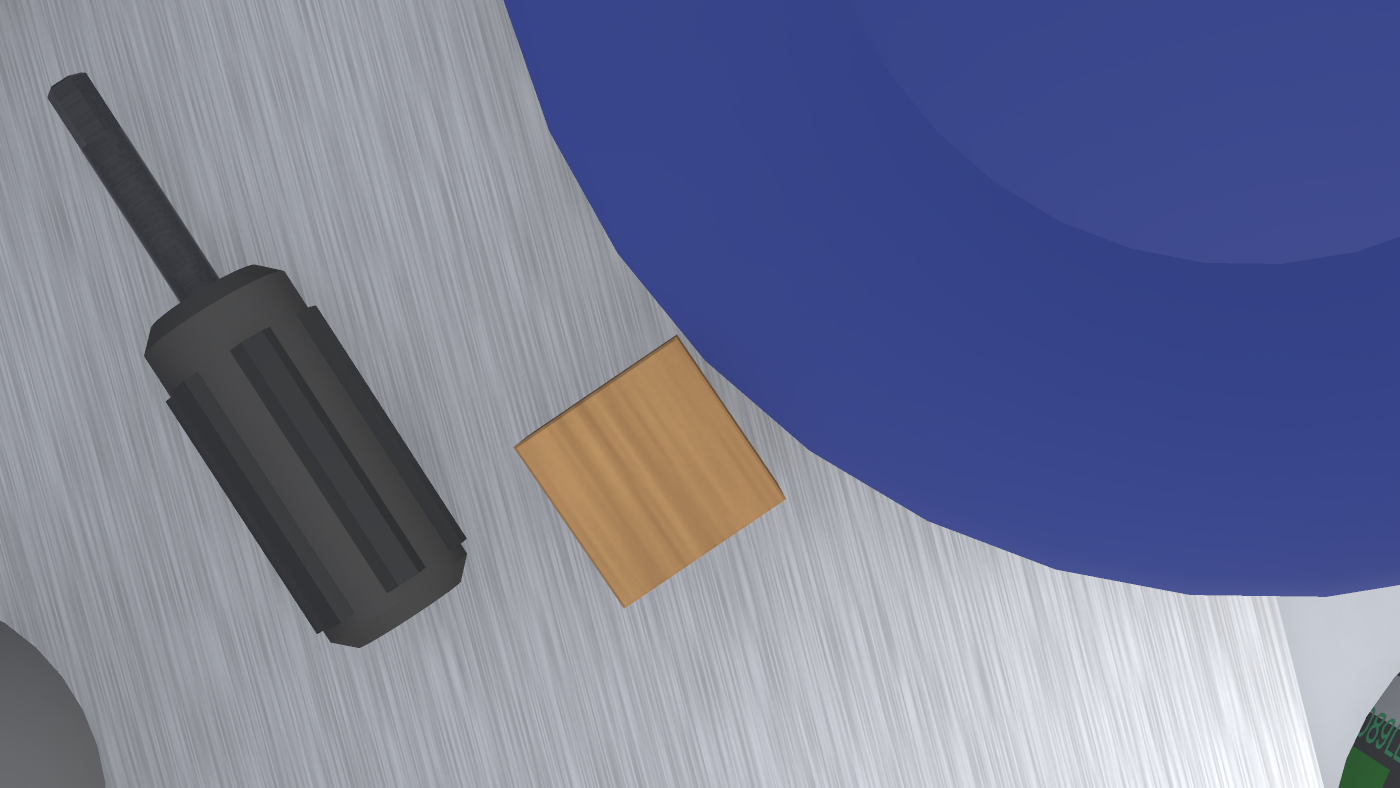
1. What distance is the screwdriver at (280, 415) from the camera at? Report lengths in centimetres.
28.7 cm
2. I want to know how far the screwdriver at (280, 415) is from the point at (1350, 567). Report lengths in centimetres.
15.9 cm
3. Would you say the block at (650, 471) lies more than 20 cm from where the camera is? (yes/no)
yes
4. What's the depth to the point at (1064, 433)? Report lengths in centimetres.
30.0 cm
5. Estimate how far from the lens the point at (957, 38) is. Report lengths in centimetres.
30.6 cm
